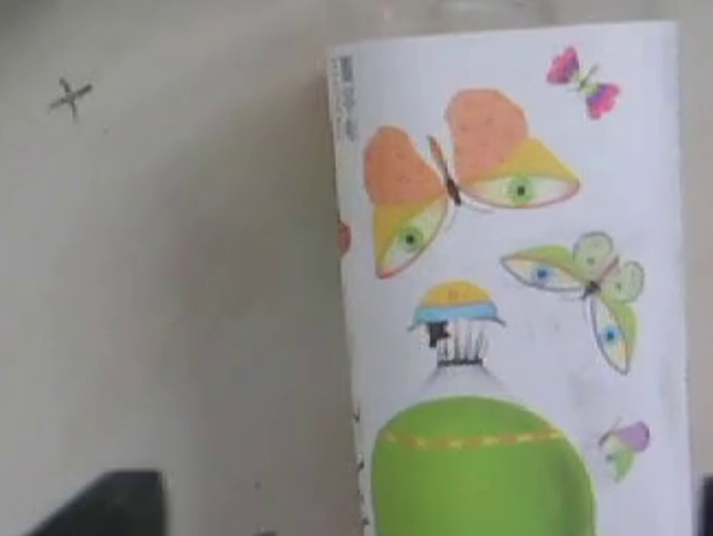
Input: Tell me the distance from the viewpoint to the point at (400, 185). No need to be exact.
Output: 7 in
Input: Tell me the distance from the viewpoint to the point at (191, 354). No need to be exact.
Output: 10 in
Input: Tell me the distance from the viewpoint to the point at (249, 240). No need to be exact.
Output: 9 in
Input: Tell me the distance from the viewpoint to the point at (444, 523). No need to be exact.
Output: 7 in
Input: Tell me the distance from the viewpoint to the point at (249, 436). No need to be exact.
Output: 10 in
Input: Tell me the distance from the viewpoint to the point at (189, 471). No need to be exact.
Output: 10 in
